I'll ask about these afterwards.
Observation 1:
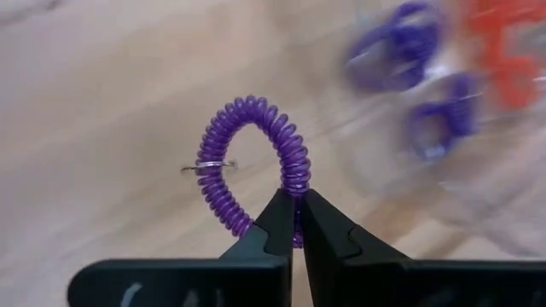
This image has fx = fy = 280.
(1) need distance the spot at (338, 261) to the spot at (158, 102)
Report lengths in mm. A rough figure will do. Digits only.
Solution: 159
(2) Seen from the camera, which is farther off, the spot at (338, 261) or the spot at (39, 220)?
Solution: spot at (39, 220)
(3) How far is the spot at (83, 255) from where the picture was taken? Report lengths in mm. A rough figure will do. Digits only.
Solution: 166
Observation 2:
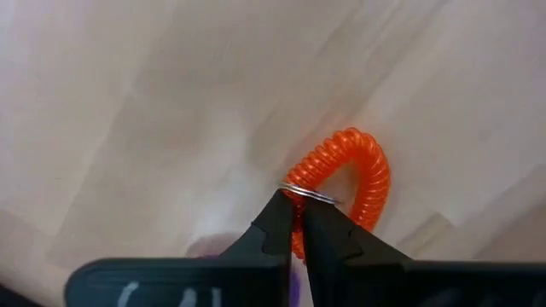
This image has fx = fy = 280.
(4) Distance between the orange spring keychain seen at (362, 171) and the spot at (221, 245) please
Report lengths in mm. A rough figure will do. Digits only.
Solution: 75
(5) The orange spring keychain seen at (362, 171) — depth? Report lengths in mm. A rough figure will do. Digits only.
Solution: 104
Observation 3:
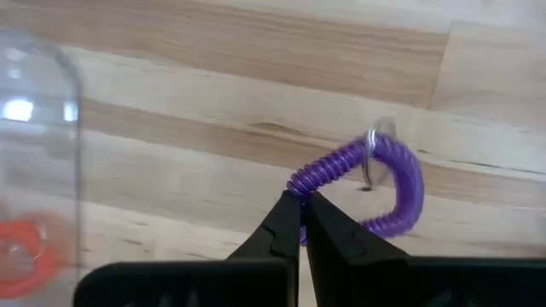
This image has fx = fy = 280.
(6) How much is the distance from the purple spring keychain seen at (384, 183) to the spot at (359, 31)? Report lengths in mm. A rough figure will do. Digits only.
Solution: 84
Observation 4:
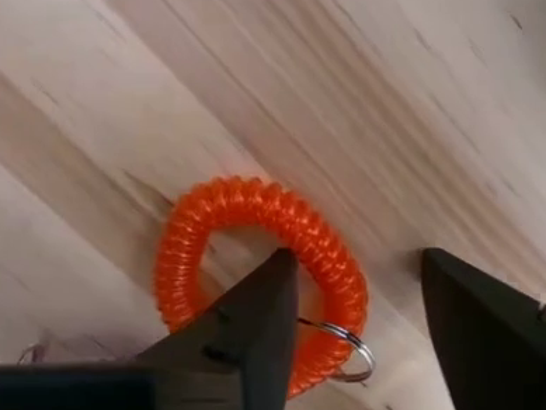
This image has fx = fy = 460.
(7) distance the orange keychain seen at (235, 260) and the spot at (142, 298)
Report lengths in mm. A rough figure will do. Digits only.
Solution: 27
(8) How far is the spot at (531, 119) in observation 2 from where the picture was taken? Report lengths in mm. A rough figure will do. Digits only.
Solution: 97
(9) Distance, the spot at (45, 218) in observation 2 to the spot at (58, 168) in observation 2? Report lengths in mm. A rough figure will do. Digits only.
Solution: 33
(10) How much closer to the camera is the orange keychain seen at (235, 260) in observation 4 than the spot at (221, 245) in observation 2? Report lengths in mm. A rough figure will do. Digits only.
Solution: 26
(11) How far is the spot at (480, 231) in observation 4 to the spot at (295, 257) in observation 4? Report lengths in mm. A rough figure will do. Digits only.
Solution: 46
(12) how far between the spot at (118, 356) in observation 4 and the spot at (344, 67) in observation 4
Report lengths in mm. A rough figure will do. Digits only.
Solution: 91
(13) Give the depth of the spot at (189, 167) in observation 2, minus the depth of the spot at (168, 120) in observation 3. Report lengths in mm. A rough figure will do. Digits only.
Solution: -41
